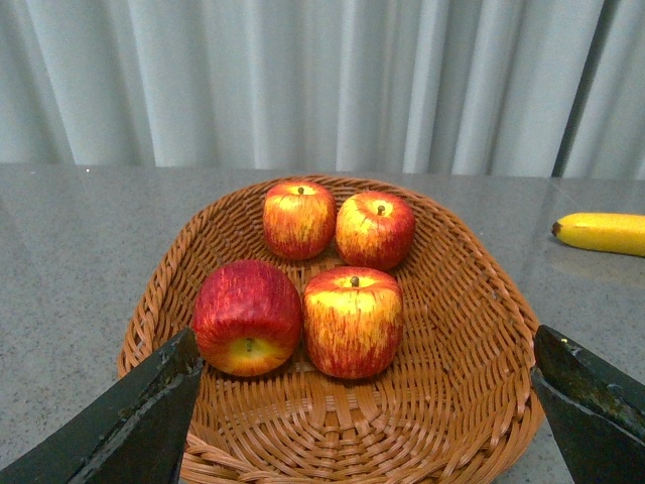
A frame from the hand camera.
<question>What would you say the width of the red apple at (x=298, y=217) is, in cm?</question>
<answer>6.5 centimeters</answer>
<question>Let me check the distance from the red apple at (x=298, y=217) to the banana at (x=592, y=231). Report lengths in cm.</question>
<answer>32.2 centimeters</answer>
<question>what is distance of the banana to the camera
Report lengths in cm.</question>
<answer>43.2 centimeters</answer>
